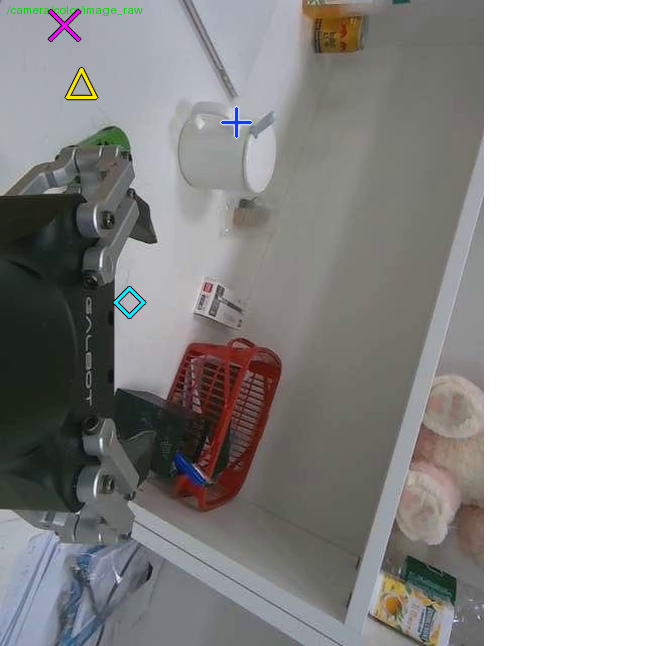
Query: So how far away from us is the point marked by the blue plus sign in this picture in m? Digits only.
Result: 0.446
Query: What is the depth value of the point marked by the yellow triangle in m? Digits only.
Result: 0.349
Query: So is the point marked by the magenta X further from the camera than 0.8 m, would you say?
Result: No
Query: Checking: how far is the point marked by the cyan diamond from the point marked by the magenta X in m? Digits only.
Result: 0.273
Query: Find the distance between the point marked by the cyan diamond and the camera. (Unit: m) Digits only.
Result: 0.481
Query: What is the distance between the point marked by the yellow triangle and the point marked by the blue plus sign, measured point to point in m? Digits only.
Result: 0.169
